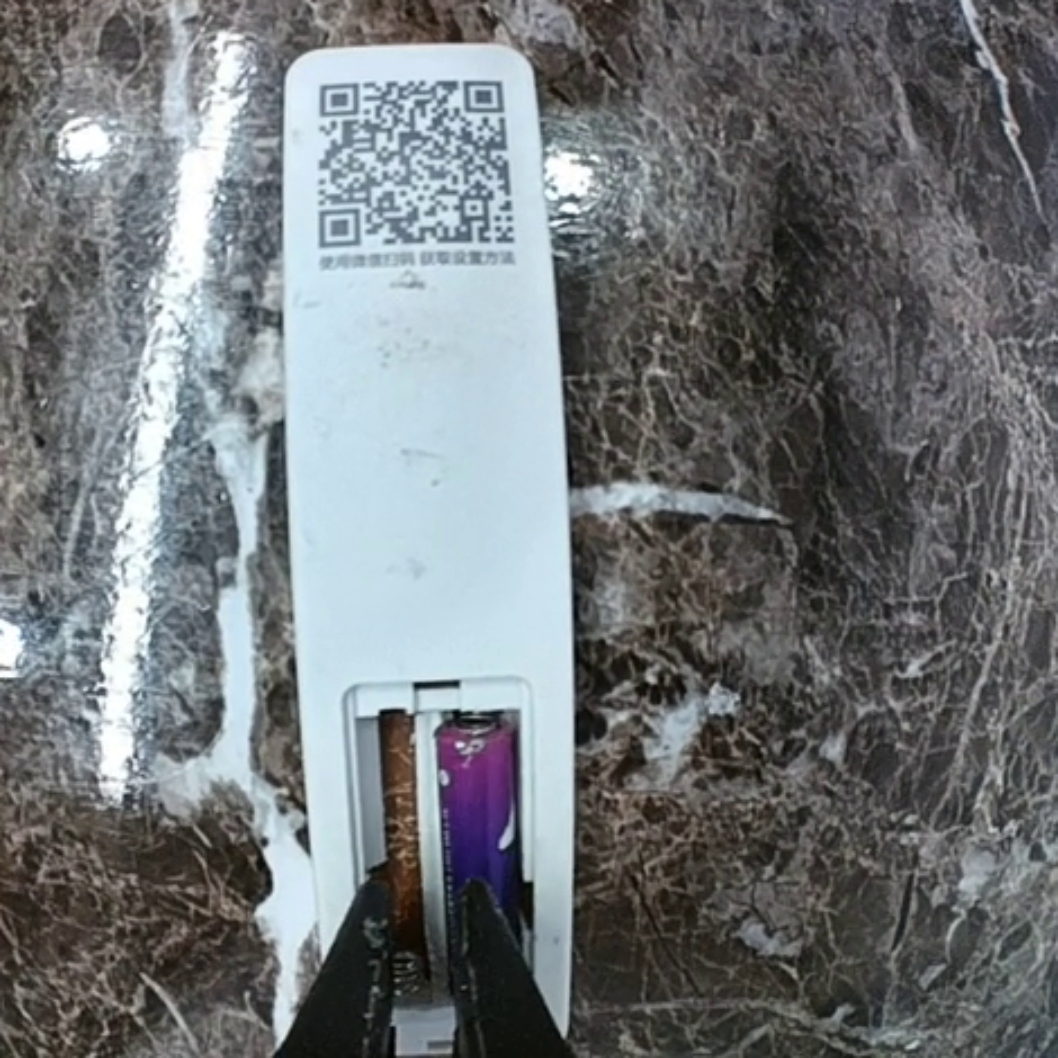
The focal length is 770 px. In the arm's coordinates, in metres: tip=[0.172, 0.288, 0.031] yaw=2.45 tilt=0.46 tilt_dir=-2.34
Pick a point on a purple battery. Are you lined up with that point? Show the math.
Purple battery: at (473, 741)
Where the gripper would land: (422, 902)
Error right in the picture ≈ 0.006 m
Error up in the picture ≈ 0.024 m
Picture right, in the arm's axes = (cos(yaw), sin(yaw)) = (cos(2.45), sin(2.45)) = (-0.770, 0.638)
Picture up, in the arm's axes = (-sin(yaw), cos(yaw)) = (-0.638, -0.770)
Move = error right × picture right + error up × picture up = 0.006 × (-0.770, 0.638) + 0.024 × (-0.638, -0.770) = (-0.020, -0.015) m
Target = tip + move = (0.172, 0.288) + (-0.020, -0.015) = (0.152, 0.273) m
Distance to move = √((-0.020)² + (-0.015)²) = 0.025 m
Lined up (within 0.02 m)? 0.025 ≥ 0.02, so no
